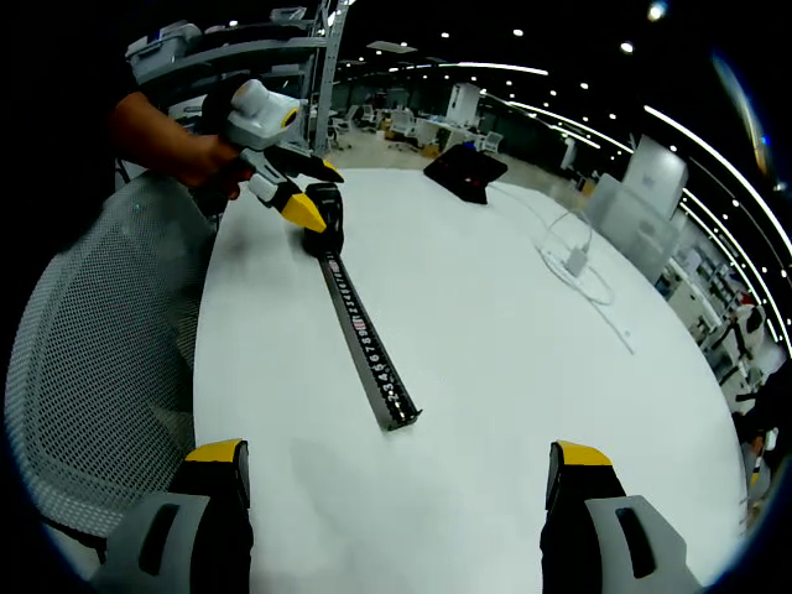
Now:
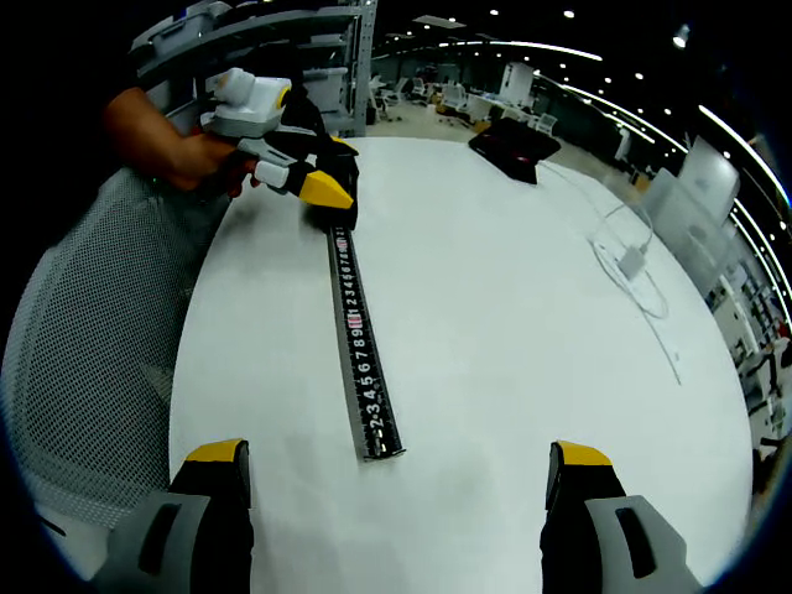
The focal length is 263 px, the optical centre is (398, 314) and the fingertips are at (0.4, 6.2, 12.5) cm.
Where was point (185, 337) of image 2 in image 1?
[198, 348]
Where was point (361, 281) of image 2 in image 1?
[357, 294]
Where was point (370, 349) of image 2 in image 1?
[377, 344]
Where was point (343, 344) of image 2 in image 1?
[353, 344]
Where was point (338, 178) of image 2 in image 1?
[316, 203]
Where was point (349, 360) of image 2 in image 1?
[362, 354]
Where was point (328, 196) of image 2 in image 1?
[306, 218]
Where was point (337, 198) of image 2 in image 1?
[312, 221]
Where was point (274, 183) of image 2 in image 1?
[263, 197]
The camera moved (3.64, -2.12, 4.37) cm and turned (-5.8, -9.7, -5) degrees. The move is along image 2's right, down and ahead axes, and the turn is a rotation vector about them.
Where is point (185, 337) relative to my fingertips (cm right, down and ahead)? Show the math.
Same point in image 1: (198, 348)
Lens distortion: too large to triangulate
Estimated depth ≈ 18.2 cm
Right of the camera ≈ -19.7 cm
Down from the camera ≈ 2.1 cm
From the fingertips = (right, down, depth) - fingertips = (-19.7, 2.1, 18.2) - (0.4, 6.2, 12.5) = (-20.1, -4.1, 5.7) cm
If I closed now, would that point be between the fingertips? no
